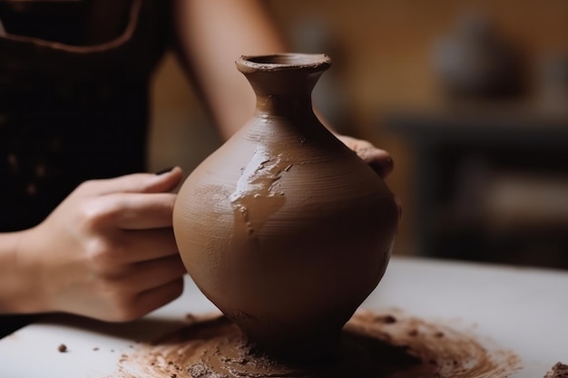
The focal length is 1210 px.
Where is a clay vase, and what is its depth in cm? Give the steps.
Pixel: (285, 218)
Edge pixels: (279, 54), (293, 351)
Size in pixels = √((293 - 279)² + (351 - 54)²) = 297 px
Real size ≈ 20.5 cm
Distance from the camera = focal length × real size / size in pixels = 1210 × 20.5 / 297 = 83.5 cm
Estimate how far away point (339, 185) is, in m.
0.829
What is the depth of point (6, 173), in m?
1.039
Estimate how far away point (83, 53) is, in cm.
103.4
